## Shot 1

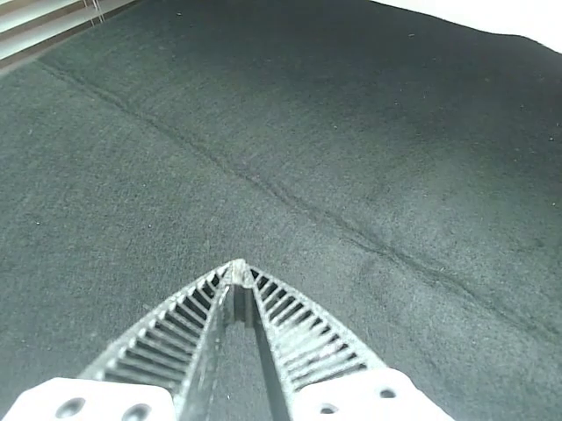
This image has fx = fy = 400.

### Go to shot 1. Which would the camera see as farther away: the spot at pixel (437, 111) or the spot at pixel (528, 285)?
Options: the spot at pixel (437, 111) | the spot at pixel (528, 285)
the spot at pixel (437, 111)

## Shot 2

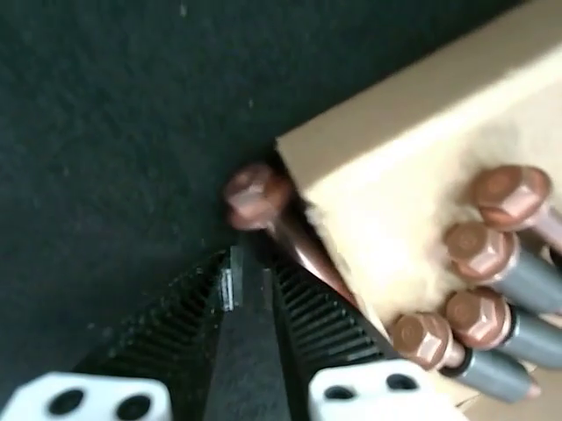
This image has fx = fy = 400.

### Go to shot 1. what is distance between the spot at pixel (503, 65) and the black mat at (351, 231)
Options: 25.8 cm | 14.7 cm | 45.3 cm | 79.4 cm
25.8 cm

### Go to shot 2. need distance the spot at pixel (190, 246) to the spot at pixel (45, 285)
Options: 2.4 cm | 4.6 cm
4.6 cm

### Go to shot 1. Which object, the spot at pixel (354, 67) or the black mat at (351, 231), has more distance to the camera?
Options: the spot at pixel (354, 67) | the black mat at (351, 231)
the spot at pixel (354, 67)

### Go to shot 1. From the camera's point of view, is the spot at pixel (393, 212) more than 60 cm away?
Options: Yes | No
No

